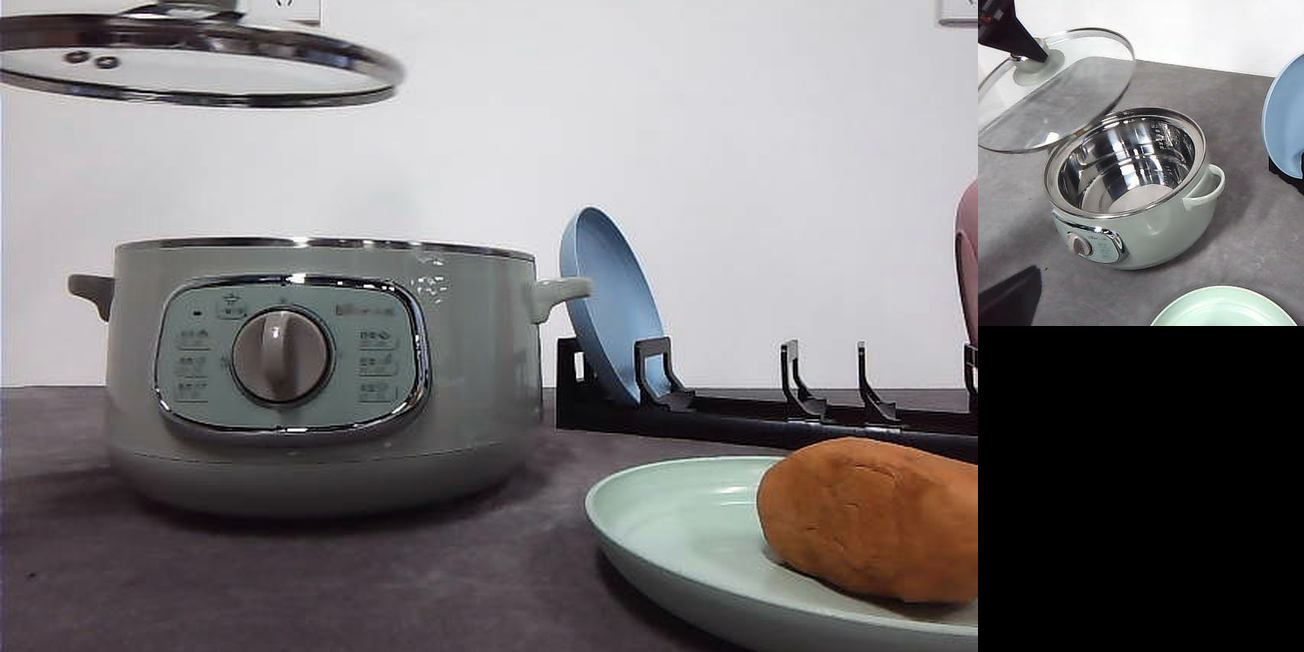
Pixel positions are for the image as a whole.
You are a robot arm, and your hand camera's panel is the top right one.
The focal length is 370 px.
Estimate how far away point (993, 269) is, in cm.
60.5
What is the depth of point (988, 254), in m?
0.631
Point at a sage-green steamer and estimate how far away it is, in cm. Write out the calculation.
Location: (1147, 231)
Opposite edges: (1058, 229), (1206, 152)
Size in pixels = √((1206 - 1058)² + (229 - 152)²) = 167 px
Physical size ≈ 22.9 cm
Distance = focal length × physical size / size in pixels = 370 × 22.9 / 167 = 50.7 cm
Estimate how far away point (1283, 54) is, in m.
0.820
